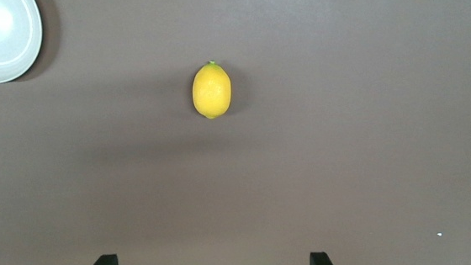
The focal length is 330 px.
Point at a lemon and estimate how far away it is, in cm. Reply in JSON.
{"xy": [211, 91], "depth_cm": 49.8}
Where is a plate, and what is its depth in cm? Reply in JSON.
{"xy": [3, 23], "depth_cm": 52.0}
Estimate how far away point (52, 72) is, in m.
0.554
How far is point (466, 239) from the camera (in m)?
0.661
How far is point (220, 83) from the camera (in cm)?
49.8
